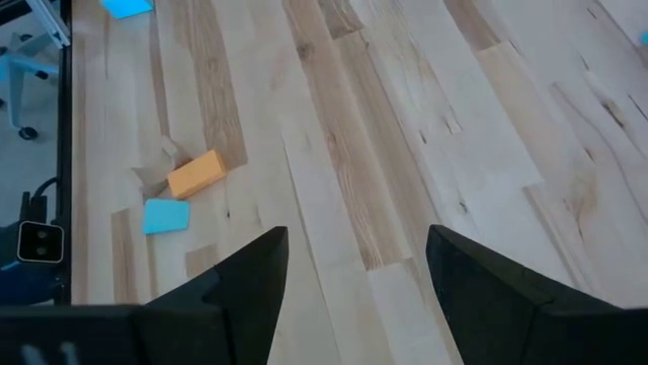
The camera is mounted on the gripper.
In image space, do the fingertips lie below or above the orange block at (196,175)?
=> The fingertips appear below the orange block at (196,175) in the frame.
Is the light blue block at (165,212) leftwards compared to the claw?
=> yep
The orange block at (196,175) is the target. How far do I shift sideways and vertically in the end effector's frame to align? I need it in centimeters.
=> The in-plane displacement from the gripper axis to the orange block at (196,175) amounts to 15.2cm to the left and 5.9cm down.
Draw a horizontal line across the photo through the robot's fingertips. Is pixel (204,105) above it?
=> Yep.
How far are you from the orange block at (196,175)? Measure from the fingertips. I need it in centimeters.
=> 28.7cm, roughly.
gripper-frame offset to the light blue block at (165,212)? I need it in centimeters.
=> You'd move 18.2cm to the left, 9.2cm down and 21.6cm forward.
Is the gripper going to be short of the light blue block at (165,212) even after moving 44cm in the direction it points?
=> nope
